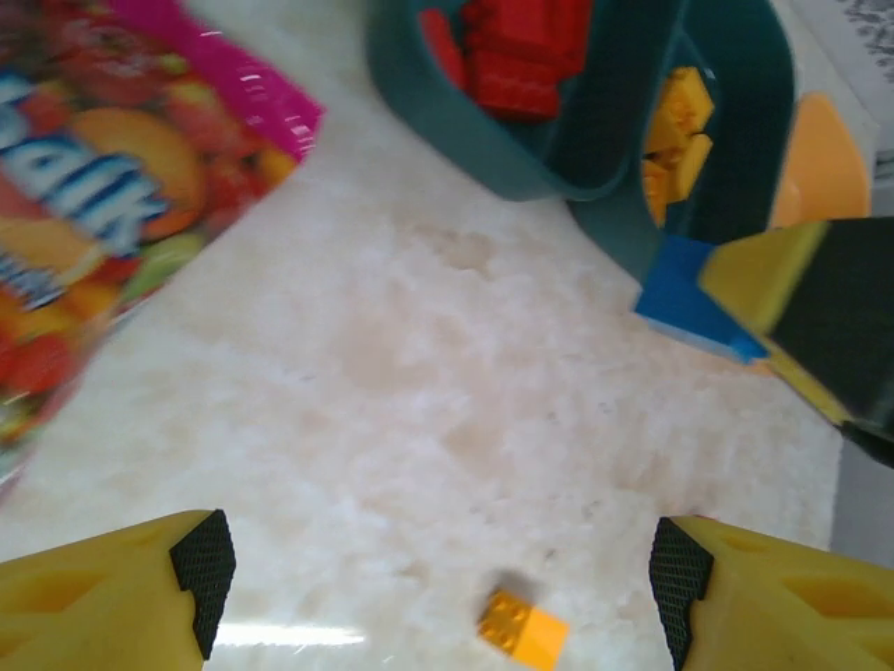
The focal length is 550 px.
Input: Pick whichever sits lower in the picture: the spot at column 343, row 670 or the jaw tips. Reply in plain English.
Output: The spot at column 343, row 670 is lower in the picture.
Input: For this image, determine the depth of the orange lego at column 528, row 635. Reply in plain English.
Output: In this image, the depth of the orange lego at column 528, row 635 is roughly 32.0 cm.
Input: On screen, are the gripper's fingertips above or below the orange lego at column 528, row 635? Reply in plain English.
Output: In the shot, the gripper's fingertips are above the orange lego at column 528, row 635.
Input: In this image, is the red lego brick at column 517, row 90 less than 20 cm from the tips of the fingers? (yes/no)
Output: no
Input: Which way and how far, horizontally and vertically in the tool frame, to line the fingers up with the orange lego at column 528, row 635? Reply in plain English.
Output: The in-plane displacement from the gripper axis to the orange lego at column 528, row 635 amounts to 5.1 cm right and 22.4 cm down.
